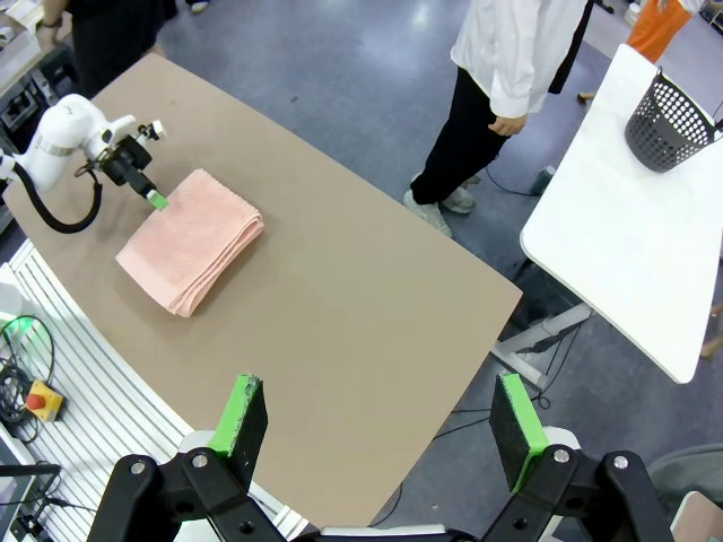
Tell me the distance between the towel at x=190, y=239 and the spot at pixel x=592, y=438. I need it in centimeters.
About 179.9 centimeters, straight-line.

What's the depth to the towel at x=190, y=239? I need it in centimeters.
It's 71.5 centimeters away.

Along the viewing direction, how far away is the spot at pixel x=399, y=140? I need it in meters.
The camera is 1.976 meters from the spot at pixel x=399, y=140.

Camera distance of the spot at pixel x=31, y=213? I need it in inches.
The camera is 30.4 inches from the spot at pixel x=31, y=213.

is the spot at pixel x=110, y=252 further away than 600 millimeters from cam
yes

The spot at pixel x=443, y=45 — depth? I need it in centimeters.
Roughly 227.1 centimeters.

